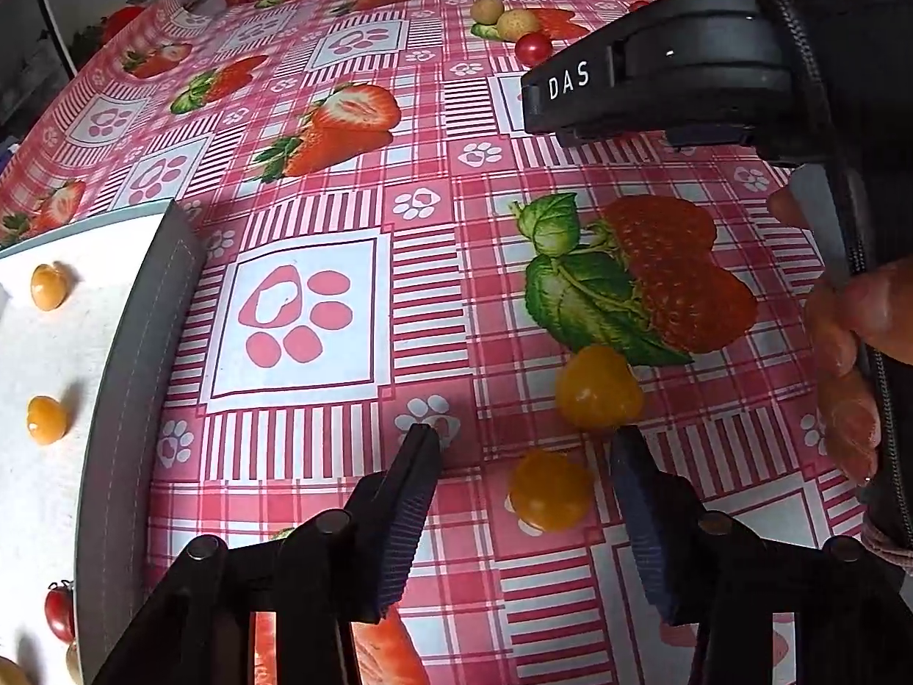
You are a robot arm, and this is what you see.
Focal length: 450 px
(1) Please work out how wide the yellow cherry tomato seen at (599,395) is. [m]
Solution: ~0.022 meters
(2) Camera-to-yellow cherry tomato seen at (599,395) range? [m]
Solution: ~0.116 meters
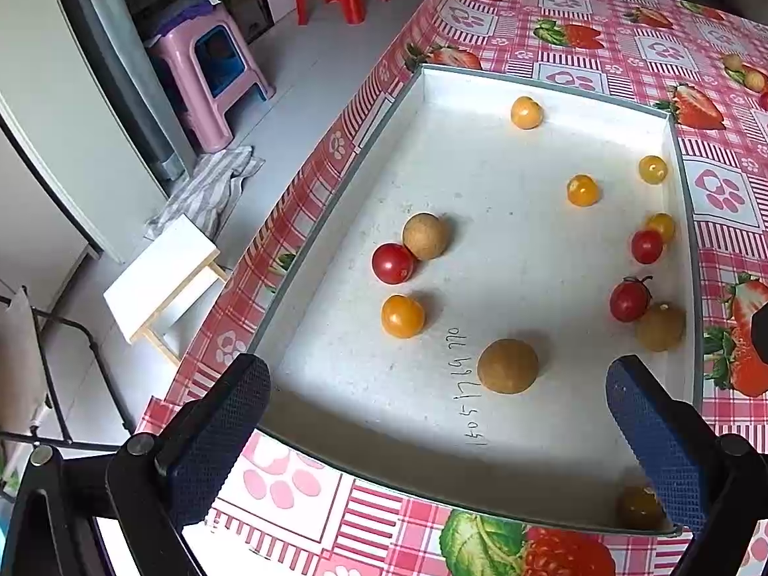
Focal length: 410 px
(3) Please work out how wide the red cherry tomato seen at (391,260) is. [m]
Solution: ~0.023 meters
(4) Camera-to-red cherry tomato seen at (391,260) range? [m]
Solution: ~0.215 meters
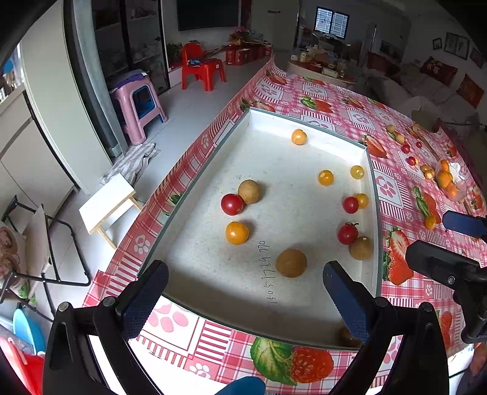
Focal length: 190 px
(5) Please work out how wide the small orange tomato-like fruit seen at (236,232) is. [m]
Solution: ~0.022 meters
(6) Camera-to-red cherry tomato seen at (232,203) range? [m]
Solution: ~0.187 meters
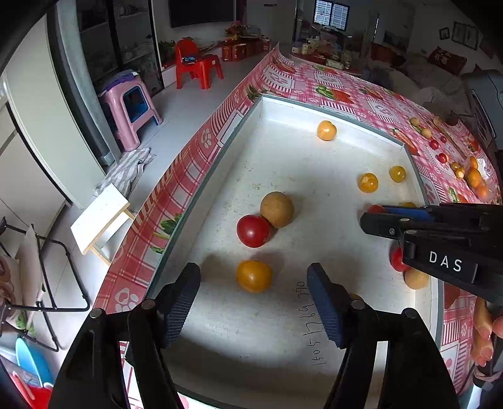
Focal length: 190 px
(7) Camera-to-small orange tomato-like fruit seen at (327,131) range? [m]
Solution: ~0.207 meters
